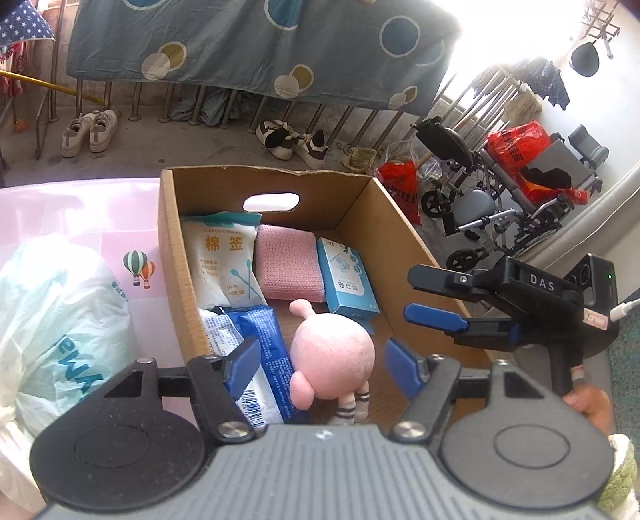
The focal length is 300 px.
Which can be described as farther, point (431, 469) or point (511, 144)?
point (511, 144)

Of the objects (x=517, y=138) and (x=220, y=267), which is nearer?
(x=220, y=267)

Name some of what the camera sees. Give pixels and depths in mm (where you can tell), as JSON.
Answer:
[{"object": "brown cardboard box", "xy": [172, 256], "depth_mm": 211}, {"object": "blue packet", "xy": [265, 343]}, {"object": "light blue carton", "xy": [346, 280], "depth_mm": 395}, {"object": "round pink plush toy", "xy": [332, 356], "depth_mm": 278}, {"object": "folded pink cloth", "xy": [288, 264], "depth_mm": 371}]

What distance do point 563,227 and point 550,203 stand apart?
14.4 centimetres

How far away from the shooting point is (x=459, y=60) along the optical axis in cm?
122.3

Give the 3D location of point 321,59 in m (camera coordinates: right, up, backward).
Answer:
(0.003, 0.944, -1.072)

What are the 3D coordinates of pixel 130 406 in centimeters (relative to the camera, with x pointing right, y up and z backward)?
(-5.0, -3.5, -6.1)

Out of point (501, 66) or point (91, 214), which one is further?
point (501, 66)

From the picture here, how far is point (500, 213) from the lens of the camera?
108.3cm

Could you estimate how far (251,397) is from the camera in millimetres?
244

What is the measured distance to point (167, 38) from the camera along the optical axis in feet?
2.533

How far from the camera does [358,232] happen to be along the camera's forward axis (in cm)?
46.1

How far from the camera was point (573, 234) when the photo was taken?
3.205ft

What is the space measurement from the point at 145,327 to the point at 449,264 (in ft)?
4.625

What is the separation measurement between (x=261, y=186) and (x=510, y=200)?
1508 millimetres

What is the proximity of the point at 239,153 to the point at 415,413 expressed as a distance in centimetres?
134.7

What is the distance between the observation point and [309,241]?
0.409 m

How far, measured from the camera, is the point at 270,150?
1.312 meters
